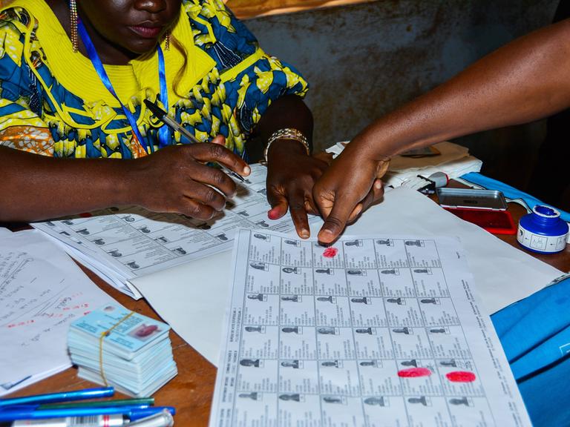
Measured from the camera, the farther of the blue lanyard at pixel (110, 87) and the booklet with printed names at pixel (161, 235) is the blue lanyard.
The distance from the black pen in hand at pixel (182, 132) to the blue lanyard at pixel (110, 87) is 14.0 cm.
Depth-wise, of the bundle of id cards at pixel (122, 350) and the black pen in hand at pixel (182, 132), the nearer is the bundle of id cards.
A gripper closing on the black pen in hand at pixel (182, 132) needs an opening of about 0.7 cm.
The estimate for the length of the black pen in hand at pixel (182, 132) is 13.6 cm.
